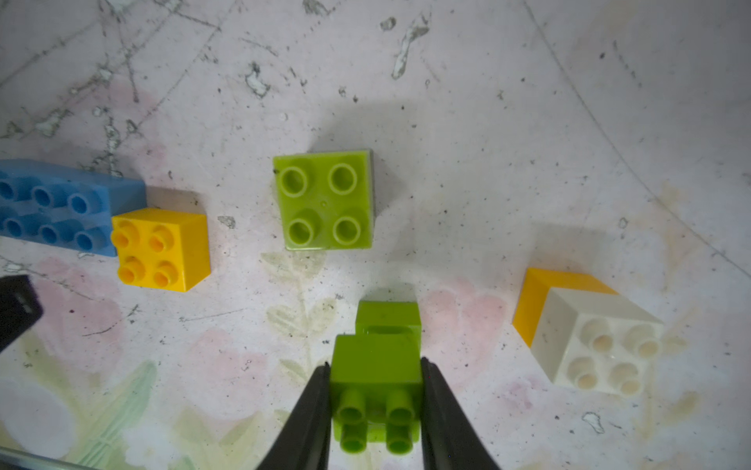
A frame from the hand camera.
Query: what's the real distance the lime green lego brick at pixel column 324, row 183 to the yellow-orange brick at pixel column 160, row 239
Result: roughly 0.09 metres
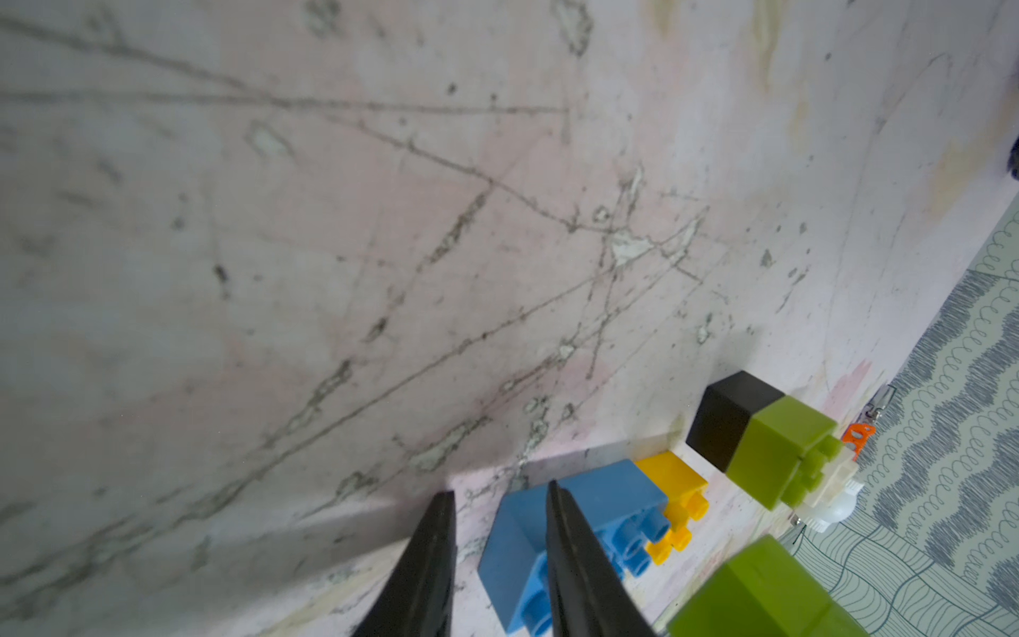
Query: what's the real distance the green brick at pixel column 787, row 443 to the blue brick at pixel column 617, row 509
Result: roughly 0.07 metres
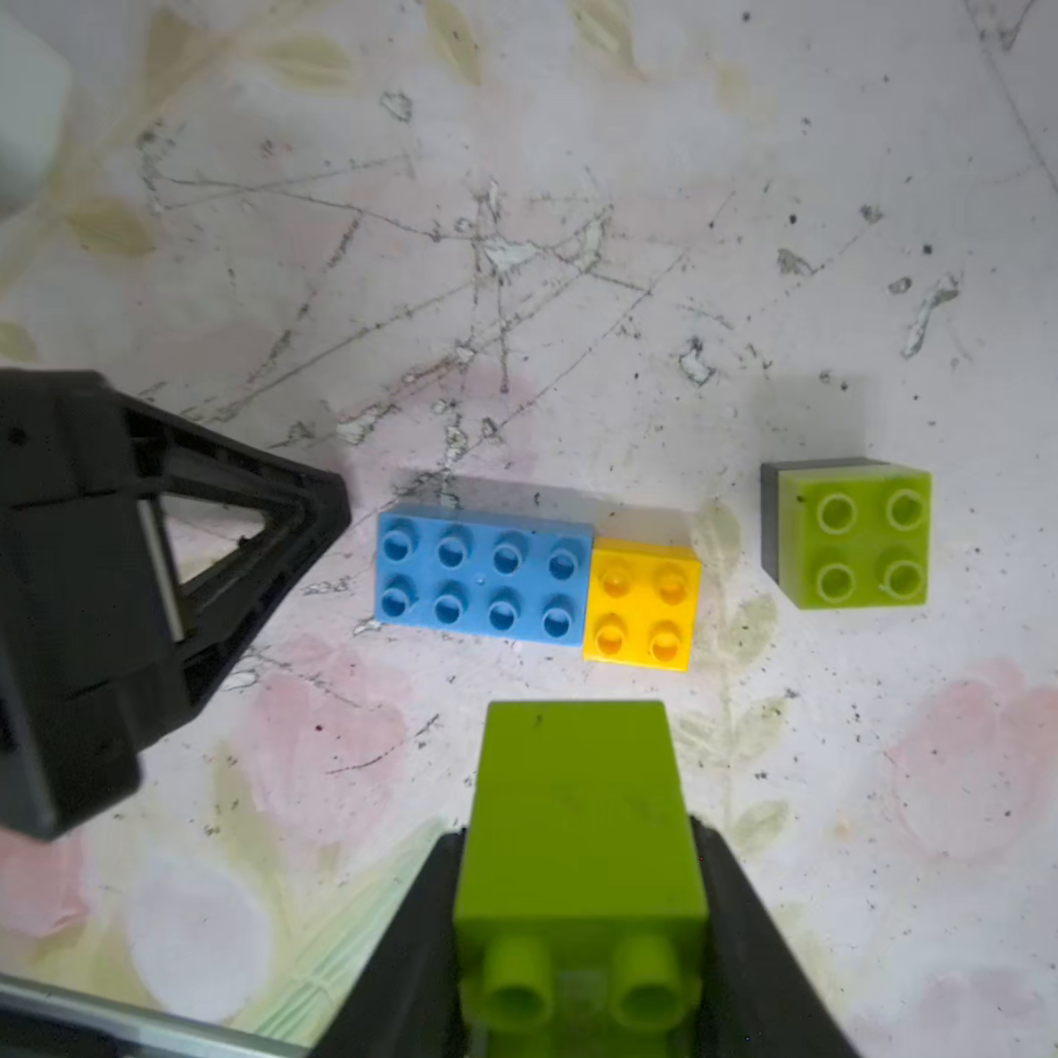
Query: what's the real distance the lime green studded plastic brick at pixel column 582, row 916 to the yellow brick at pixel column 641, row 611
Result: roughly 0.10 metres
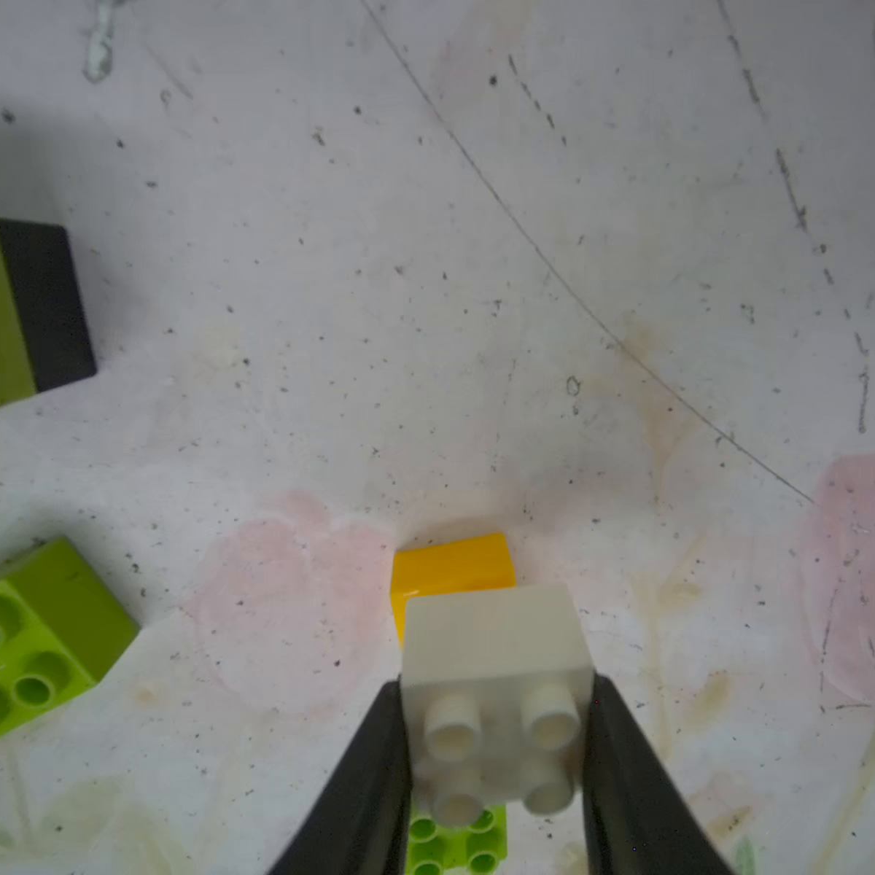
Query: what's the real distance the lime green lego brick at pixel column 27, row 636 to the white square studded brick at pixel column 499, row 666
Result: roughly 0.11 metres
